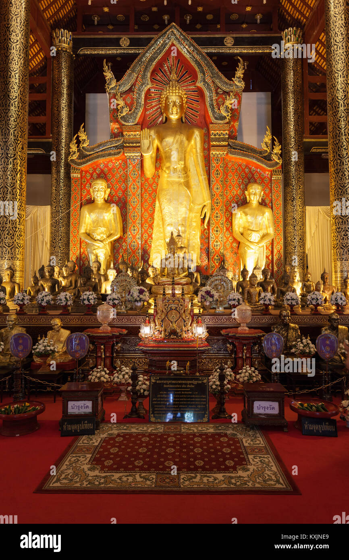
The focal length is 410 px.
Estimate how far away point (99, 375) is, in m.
5.680
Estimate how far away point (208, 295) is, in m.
7.426
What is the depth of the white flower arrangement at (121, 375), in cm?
558.6
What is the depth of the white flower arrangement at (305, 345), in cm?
581.2
